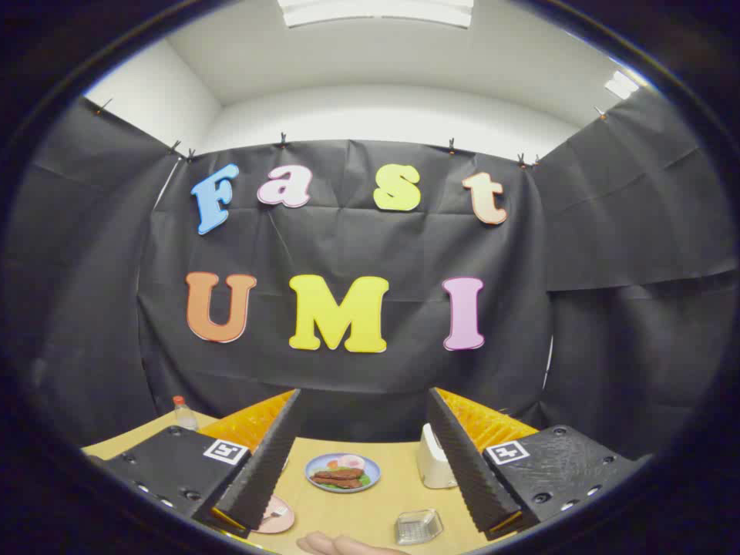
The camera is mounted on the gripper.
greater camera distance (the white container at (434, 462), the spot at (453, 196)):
The spot at (453, 196).
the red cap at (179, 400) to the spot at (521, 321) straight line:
1207 mm.
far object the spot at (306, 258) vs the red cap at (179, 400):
The spot at (306, 258).
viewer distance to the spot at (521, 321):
836 mm.
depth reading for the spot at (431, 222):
964 mm.
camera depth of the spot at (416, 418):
786 mm.
